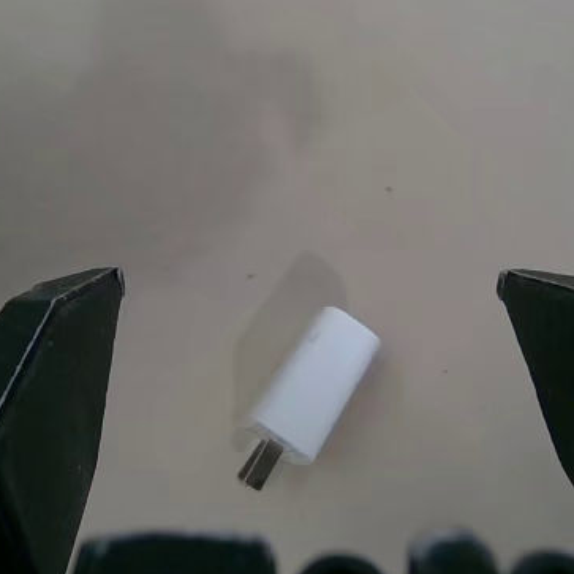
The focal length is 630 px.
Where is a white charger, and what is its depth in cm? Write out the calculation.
Pixel: (304, 402)
Opposite edges: (249, 486), (358, 321)
Span in the image = √((358 − 249)² + (486 − 321)²) = 198 px
True span ≈ 5.9 cm
Distance from the camera = focal length × true span / span in the image = 630 × 5.9 / 198 = 18.8 cm
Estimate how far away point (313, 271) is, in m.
0.241
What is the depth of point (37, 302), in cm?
7.7
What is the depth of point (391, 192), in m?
0.265
